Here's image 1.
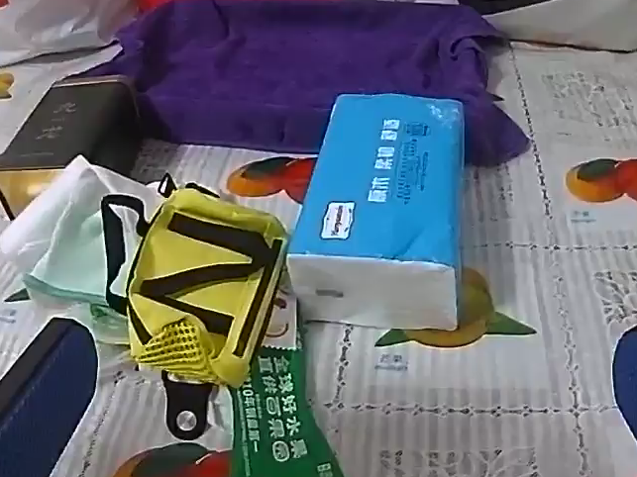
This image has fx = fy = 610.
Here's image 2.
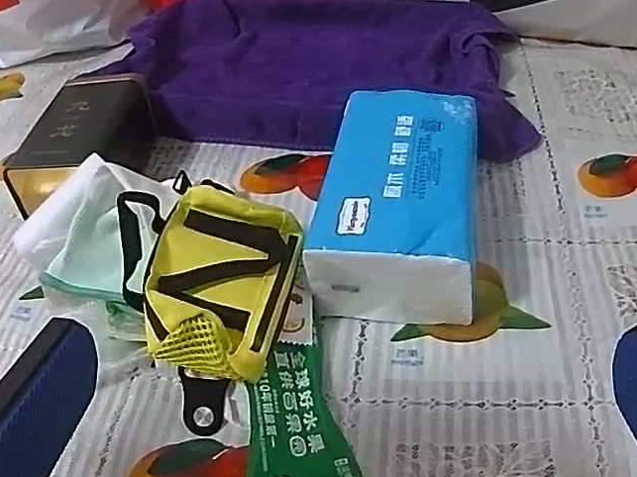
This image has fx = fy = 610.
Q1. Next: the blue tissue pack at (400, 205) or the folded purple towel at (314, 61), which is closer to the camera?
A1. the blue tissue pack

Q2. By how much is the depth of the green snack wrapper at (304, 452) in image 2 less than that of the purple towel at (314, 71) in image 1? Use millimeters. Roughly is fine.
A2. 298mm

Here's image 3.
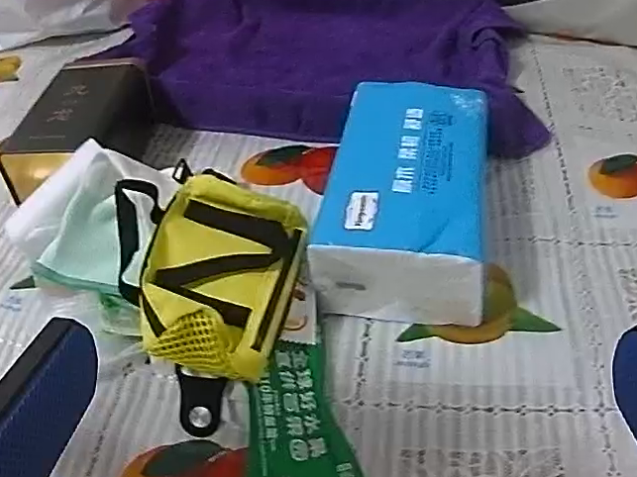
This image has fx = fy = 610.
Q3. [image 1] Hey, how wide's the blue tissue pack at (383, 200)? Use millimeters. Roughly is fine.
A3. ~88mm

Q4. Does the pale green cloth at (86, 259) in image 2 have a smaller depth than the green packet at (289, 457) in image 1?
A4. no

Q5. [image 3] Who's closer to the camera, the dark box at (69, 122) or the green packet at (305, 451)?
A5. the green packet

